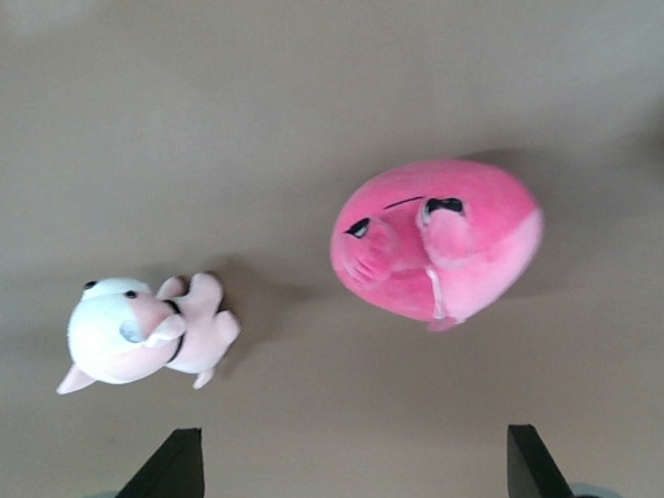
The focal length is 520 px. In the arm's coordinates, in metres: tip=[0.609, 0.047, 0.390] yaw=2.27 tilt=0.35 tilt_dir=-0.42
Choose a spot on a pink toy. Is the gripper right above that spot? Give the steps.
Pink toy: at (435, 237)
Where the gripper would land: (467, 256)
Error right in the image ≈ -0.022 m
Error up in the image ≈ 0.013 m
Image right, in the arm's axes = (cos(yaw), sin(yaw)) = (cos(2.27), sin(2.27)) = (-0.644, 0.765)
Image up, in the arm's axes = (-sin(yaw), cos(yaw)) = (-0.765, -0.644)
Move = error right × image right + error up × image up = -0.022 × (-0.644, 0.765) + 0.013 × (-0.765, -0.644) = (0.004, -0.025) m
Target = tip + move = (0.609, 0.047) + (0.004, -0.025) = (0.613, 0.022) m
Length of the move = √(0.004² + (-0.025)²) = 0.025 m
Lined up (within 0.02 m)? 0.025 ≥ 0.02, so no
